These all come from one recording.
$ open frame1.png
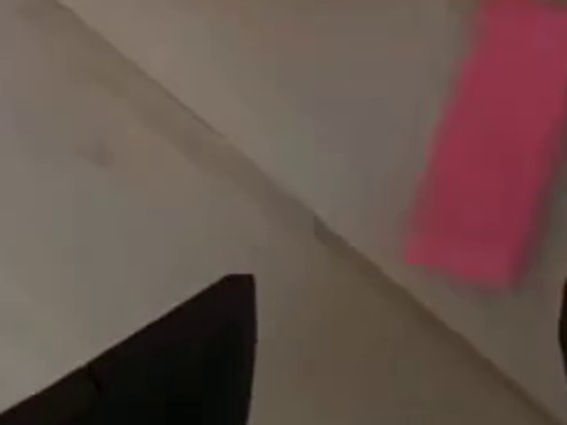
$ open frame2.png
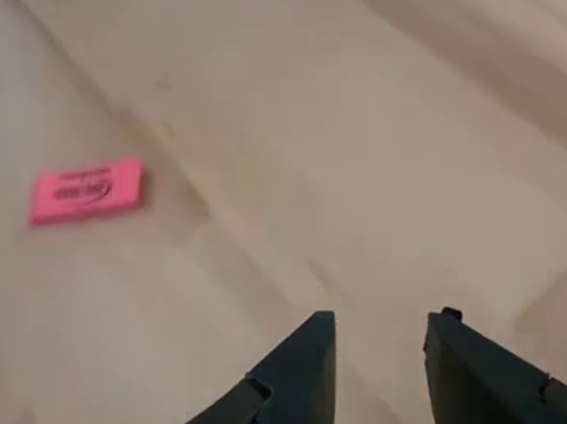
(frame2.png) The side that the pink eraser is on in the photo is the left.
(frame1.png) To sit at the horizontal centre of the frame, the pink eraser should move left.
